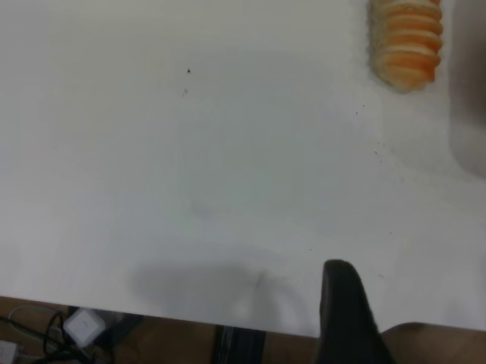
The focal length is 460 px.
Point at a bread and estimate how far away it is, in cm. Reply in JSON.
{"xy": [406, 37], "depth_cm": 42.9}
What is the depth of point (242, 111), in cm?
44.8
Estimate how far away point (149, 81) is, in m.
0.45
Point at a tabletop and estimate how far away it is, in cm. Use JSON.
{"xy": [190, 167], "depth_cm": 43.4}
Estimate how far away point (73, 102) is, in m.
0.44
